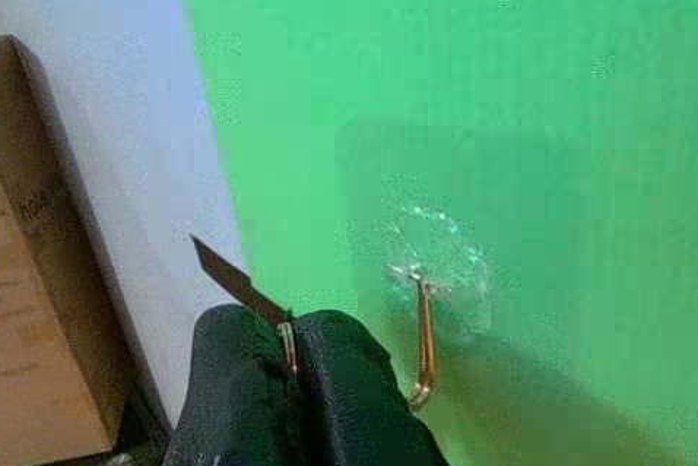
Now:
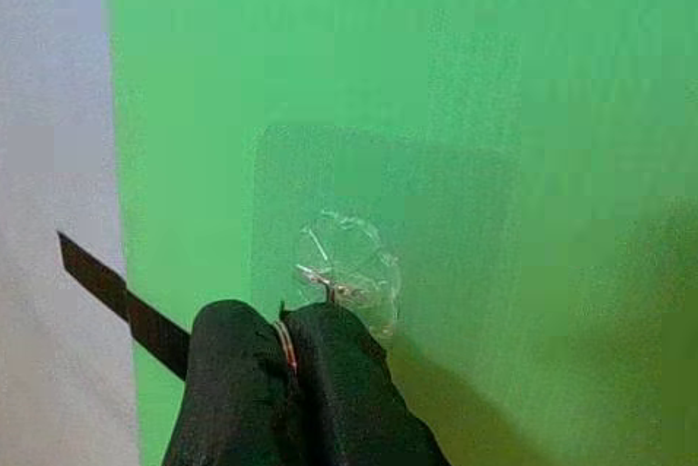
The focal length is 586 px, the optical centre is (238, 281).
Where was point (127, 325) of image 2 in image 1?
hidden
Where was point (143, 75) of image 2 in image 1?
[232, 84]
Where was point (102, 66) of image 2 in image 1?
[199, 79]
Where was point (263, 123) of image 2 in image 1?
[337, 123]
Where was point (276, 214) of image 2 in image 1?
[363, 212]
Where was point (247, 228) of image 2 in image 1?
[341, 227]
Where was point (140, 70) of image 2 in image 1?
[228, 80]
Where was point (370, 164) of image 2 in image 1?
[439, 157]
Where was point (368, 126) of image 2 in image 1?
[431, 118]
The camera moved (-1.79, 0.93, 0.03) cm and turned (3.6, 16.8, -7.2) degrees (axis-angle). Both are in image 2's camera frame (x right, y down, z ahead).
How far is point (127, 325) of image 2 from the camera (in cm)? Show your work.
Same point in image 1: hidden, so can't triangulate
Estimated depth ~ 21.4 cm
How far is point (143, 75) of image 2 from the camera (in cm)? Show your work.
Same point in image 1: (232, 84)
Lens distortion: small
Without the rotation = (232, 84) rotated by (-3.6, -16.8, 7.2) degrees = (80, 107)
Shift in x = 80 - 143 = -63 px
Pixels from centre = 80 - 238 = -158 px
Depth = (focal length * move right - pixels from centre * move ahead) / shift = (586 * (-1.79) - (-158) * 0.03) / (-63) = (-1048.94 - (-4.74)) / (-63) = -1044.2 / (-63) = 16.6 cm
